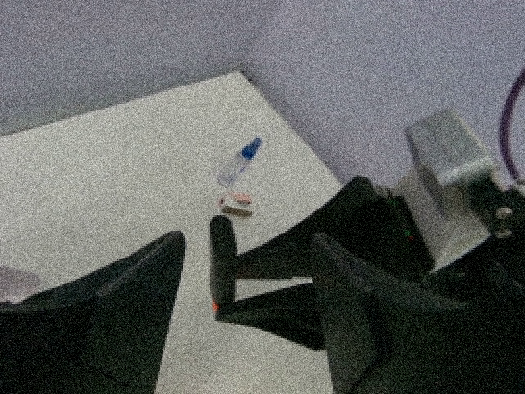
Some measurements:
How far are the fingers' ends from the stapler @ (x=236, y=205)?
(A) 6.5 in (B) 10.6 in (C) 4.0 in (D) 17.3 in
(D) 17.3 in
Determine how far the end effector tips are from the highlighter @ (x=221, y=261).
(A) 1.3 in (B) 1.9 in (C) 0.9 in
(C) 0.9 in
